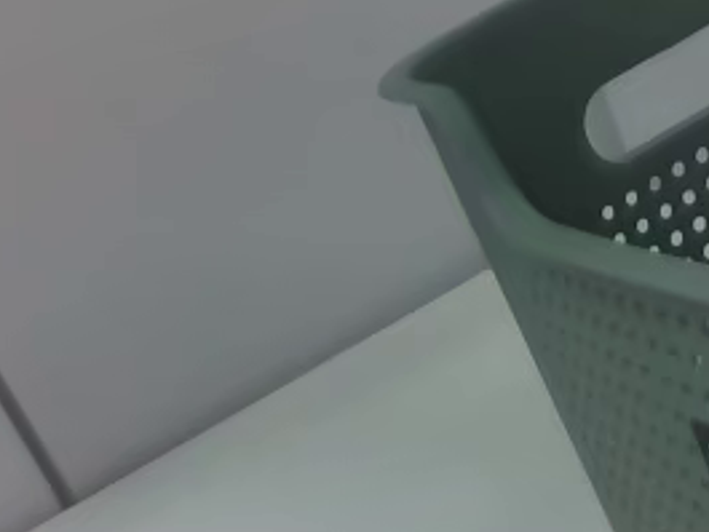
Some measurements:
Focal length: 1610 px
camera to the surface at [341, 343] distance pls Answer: Approximately 92.4 cm.
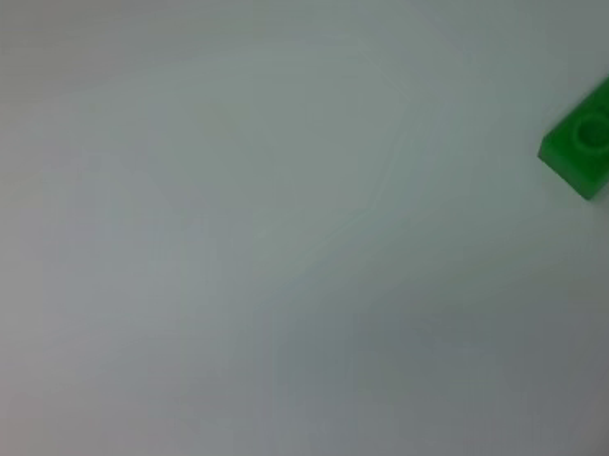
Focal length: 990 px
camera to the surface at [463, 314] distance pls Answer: Approximately 21.7 cm.
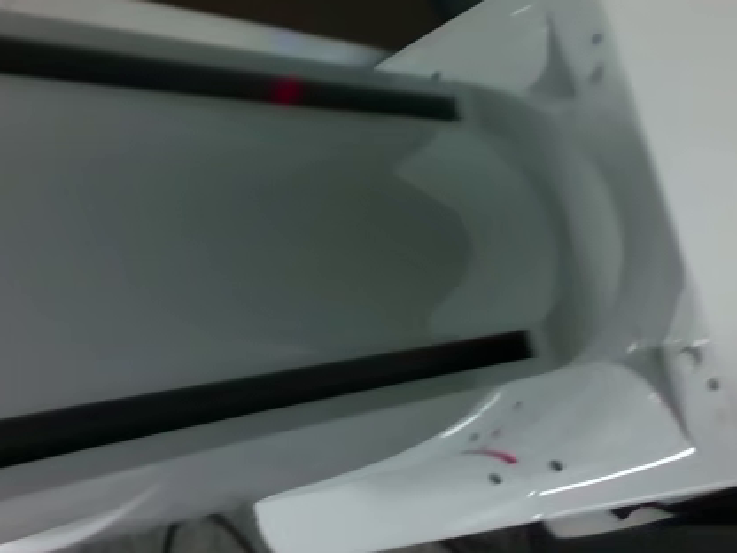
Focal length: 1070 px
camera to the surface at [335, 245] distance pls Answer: Approximately 51.7 cm.
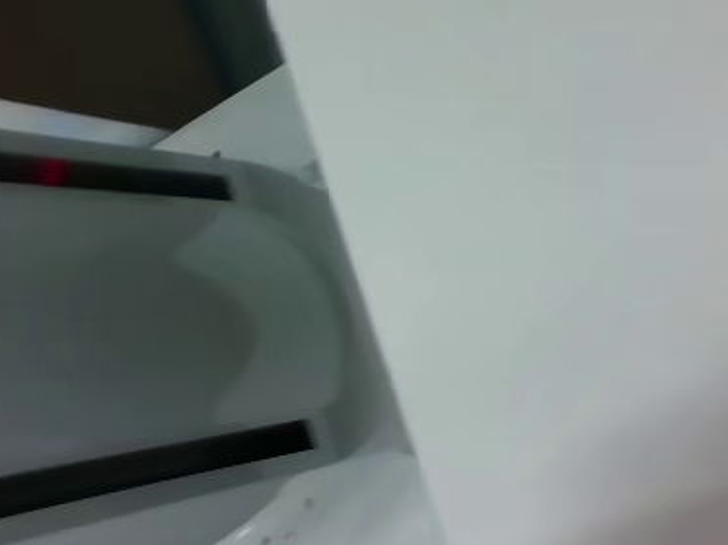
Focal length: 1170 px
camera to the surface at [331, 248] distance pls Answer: Approximately 72.2 cm.
